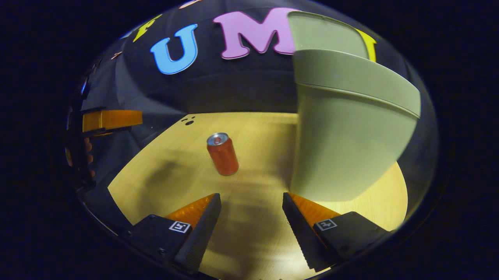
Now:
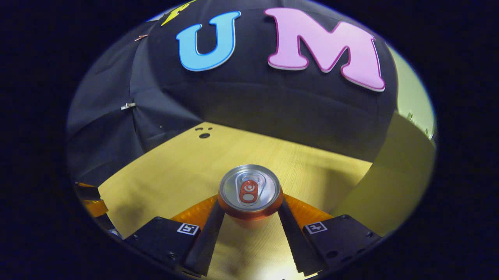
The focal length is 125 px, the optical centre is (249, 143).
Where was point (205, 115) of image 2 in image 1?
[187, 109]
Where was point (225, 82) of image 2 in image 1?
[196, 78]
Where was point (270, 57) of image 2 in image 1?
[222, 53]
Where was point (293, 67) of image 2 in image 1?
[239, 55]
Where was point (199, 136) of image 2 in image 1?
[185, 124]
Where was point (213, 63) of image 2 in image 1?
[184, 65]
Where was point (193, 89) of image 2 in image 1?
[173, 89]
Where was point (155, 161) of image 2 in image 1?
[155, 149]
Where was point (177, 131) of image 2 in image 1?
[166, 127]
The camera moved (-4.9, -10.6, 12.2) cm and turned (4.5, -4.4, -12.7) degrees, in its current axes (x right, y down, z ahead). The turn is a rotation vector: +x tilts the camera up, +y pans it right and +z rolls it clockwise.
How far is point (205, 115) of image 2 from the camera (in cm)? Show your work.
Match in image 1: (187, 109)
Lens distortion: too large to triangulate
Depth by eye ≈ 60.5 cm
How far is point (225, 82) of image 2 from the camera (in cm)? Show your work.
Match in image 1: (196, 78)
Lens distortion: too large to triangulate
Depth by eye ≈ 39.8 cm
